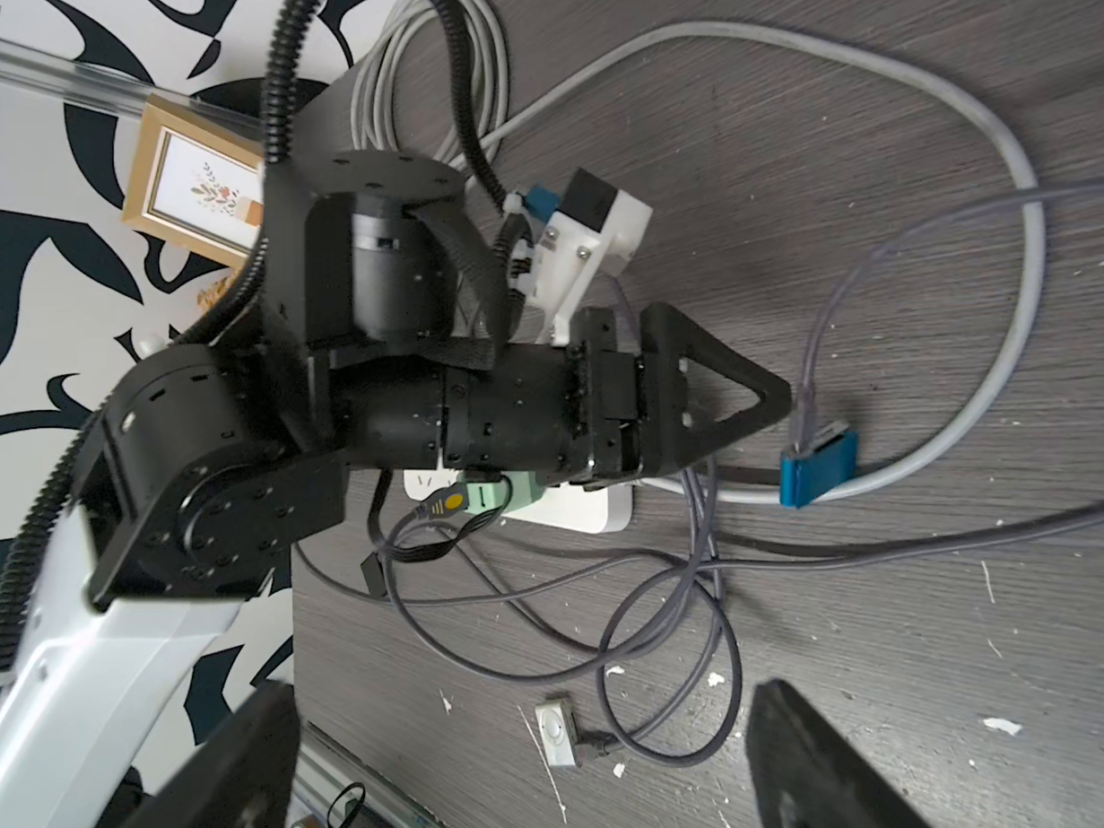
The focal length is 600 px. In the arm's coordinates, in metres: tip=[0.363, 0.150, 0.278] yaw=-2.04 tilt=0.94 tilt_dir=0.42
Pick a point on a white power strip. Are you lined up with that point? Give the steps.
White power strip: pixel (597, 510)
Where the gripper would land, going straight down: (954, 516)
Gap right in the picture ≈ -0.189 m
Gap up in the picture ≈ -0.017 m
Picture right, in the arm's axes = (cos(yaw), sin(yaw)) = (cos(-2.04), sin(-2.04)) = (-0.452, -0.892)
Picture up, in the arm's axes = (-sin(yaw), cos(yaw)) = (0.892, -0.452)
Move = gap right × picture right + gap up × picture up = -0.189 × (-0.452, -0.892) + (-0.017) × (0.892, -0.452) = (0.070, 0.176) m
Target = tip + move = (0.363, 0.150) + (0.070, 0.176) = (0.433, 0.326) m
Distance to move = √(0.070² + 0.176²) = 0.189 m
Lined up (within 0.02 m)? 0.189 ≥ 0.02, so no
